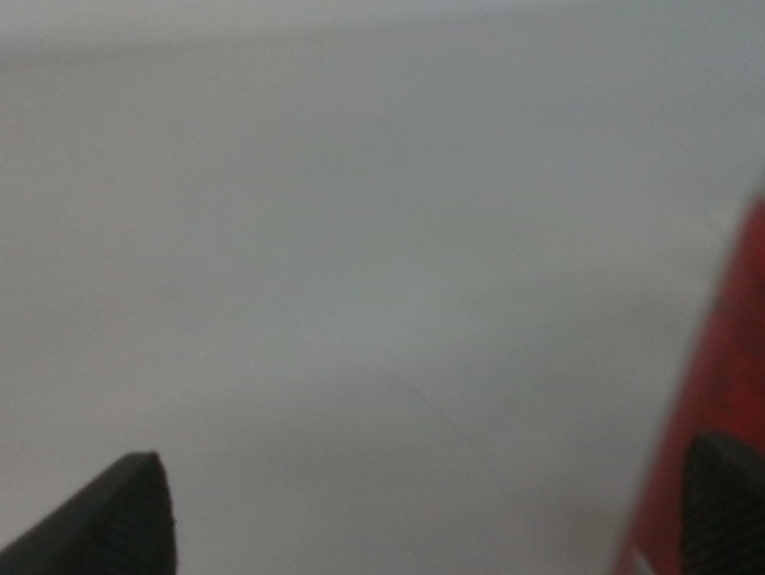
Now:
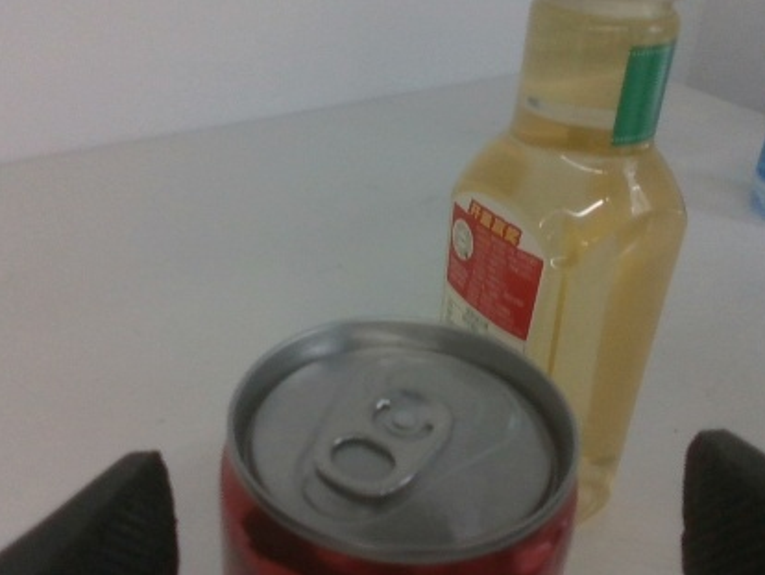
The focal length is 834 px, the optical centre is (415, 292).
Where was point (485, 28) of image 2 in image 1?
out of view
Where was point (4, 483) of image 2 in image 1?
[396, 286]
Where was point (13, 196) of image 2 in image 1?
[378, 56]
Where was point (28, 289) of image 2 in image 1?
[398, 136]
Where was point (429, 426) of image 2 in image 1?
out of view
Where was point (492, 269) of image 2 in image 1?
out of view
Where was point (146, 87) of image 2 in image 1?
out of view
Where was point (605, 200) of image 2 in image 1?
out of view
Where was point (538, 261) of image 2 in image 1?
out of view
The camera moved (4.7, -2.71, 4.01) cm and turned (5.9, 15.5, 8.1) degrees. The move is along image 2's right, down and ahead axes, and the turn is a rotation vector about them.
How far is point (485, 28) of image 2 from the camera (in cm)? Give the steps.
In image 1: out of view, so can't triangulate
Depth ≈ 71.8 cm
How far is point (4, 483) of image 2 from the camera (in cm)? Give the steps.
In image 1: (396, 286)
Lens distortion: small
With the camera's turn undone = (396, 286) rotated by (-5.9, -15.5, -8.1) degrees = (169, 393)
Disparity in x = 169 − 4 = 165 px
Pixels from centre = 169 − 415 = -246 px
Depth = (focal length × move right − pixels from centre × move ahead) / disparity = (834 × 4.7 − (-246) × 4.01) / 165 = (3919.8 − (-986.46)) / 165 = 4906.26 / 165 = 29.7 cm
